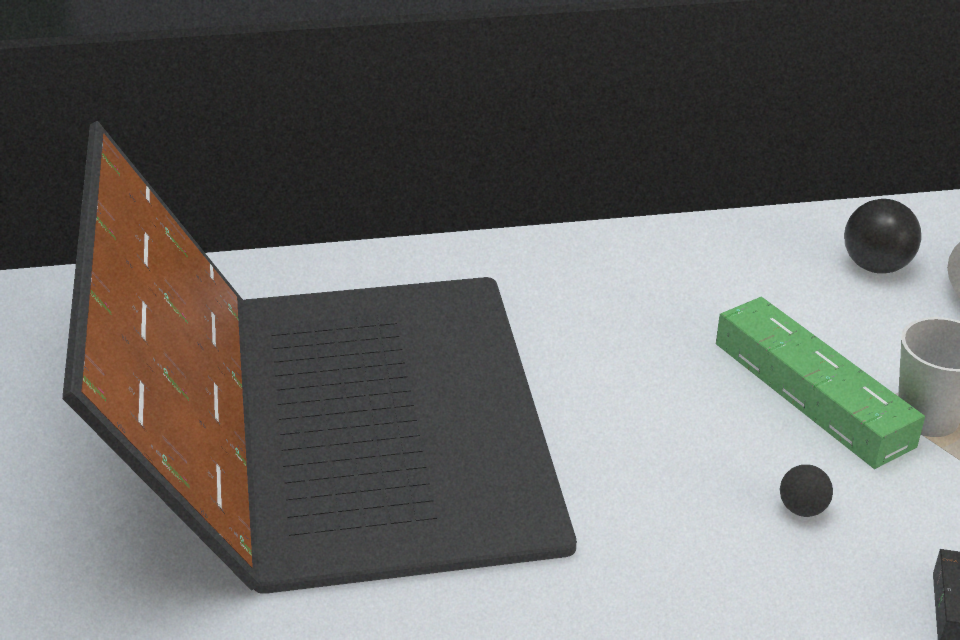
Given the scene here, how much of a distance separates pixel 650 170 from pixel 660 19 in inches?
7.49

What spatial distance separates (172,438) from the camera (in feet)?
3.262

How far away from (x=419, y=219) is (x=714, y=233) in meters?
0.386

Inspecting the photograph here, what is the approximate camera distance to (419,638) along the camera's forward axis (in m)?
0.991

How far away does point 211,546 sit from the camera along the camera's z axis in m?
0.984

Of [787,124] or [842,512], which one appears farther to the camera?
[787,124]

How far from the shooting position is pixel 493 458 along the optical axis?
44.21 inches

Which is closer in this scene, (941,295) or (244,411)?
(244,411)

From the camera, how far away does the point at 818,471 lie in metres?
1.074

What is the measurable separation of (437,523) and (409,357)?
0.203 meters

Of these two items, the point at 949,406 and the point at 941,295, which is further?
the point at 941,295

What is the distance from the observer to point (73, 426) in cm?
116.8

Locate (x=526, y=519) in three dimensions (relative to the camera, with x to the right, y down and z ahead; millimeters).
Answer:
(35, 150, 1069)

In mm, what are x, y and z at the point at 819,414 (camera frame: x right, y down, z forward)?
(280, 78, 1169)

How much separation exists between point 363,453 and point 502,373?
152mm

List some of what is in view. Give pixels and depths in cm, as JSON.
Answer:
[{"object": "box", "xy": [820, 382], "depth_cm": 116.5}, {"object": "laptop", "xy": [305, 406], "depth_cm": 117.1}]

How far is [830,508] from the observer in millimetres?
1097

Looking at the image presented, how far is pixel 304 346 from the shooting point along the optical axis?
4.057 ft
